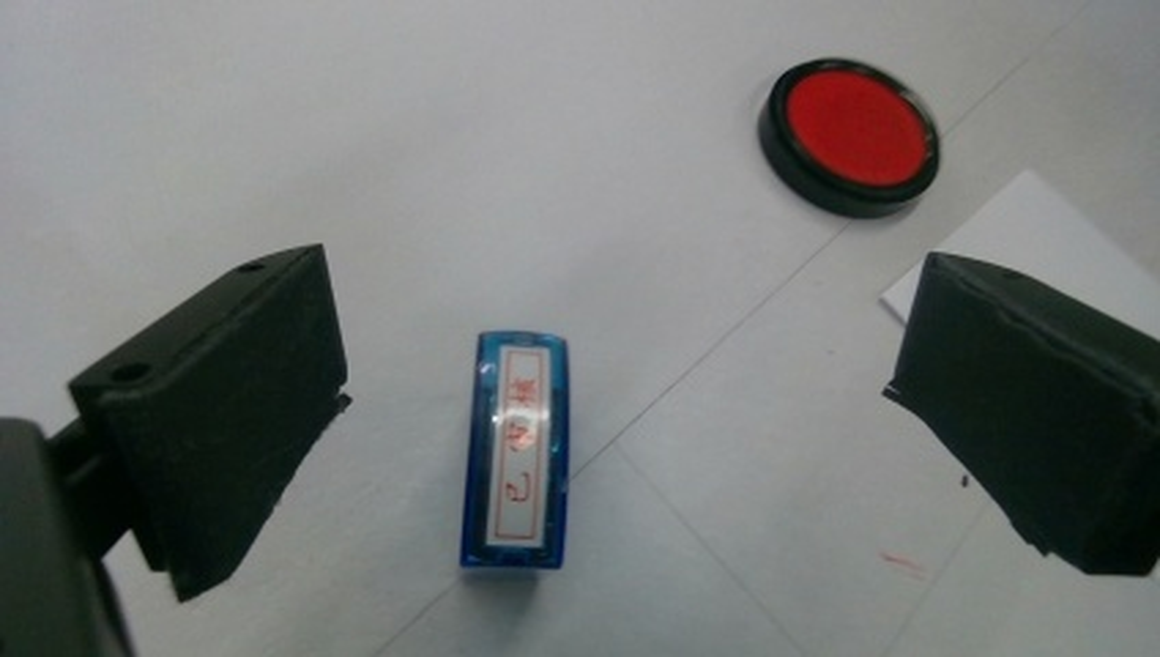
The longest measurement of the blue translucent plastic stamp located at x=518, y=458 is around 5 cm.
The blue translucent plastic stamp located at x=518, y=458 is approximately 2 cm in width.
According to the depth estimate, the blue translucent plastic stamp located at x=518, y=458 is 11 cm from the camera.
